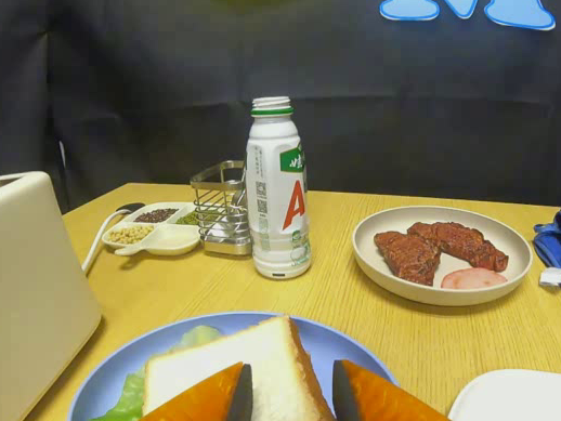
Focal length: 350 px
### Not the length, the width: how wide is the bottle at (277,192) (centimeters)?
About 6.0 centimeters.

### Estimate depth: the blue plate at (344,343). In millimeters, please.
About 239 millimeters.

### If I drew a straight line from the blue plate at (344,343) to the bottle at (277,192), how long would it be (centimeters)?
About 17.6 centimeters.

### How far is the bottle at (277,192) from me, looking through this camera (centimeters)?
About 34.0 centimeters.

